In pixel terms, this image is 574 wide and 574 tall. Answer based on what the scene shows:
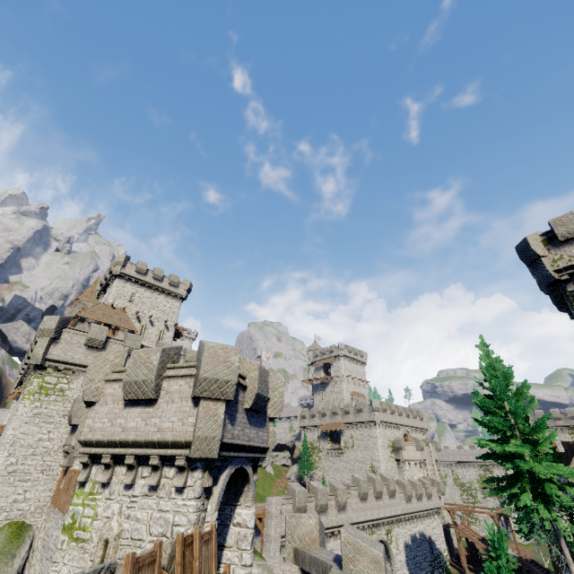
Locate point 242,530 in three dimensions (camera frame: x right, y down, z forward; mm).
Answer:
(-1756, 9631, 11352)

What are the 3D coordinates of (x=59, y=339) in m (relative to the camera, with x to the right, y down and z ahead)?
(-18.73, 4.32, 23.64)

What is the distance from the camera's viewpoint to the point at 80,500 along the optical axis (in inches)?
388

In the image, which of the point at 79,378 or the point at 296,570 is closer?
the point at 296,570

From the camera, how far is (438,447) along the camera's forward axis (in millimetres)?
55188

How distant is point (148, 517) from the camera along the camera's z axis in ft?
29.4

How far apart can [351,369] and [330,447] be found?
19233 millimetres

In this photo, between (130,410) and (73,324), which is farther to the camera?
(73,324)

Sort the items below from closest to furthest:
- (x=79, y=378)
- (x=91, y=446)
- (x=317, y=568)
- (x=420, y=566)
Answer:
1. (x=317, y=568)
2. (x=91, y=446)
3. (x=79, y=378)
4. (x=420, y=566)

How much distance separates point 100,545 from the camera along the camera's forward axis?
8.83m

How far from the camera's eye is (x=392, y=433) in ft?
178

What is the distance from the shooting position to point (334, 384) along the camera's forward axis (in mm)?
69188

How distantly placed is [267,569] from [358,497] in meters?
25.7

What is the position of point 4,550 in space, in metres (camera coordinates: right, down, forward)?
(-16.91, 15.74, 17.16)

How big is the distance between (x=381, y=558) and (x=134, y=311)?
40.7 meters

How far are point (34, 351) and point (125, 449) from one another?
19.0 meters

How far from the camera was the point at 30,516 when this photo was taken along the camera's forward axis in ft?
63.6

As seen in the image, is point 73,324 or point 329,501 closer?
point 329,501

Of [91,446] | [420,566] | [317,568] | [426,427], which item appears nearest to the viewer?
[317,568]

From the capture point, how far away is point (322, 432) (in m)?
60.3

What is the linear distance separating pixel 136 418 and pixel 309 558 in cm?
788

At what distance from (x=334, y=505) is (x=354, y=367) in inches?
1784

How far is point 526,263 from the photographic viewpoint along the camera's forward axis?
2098cm
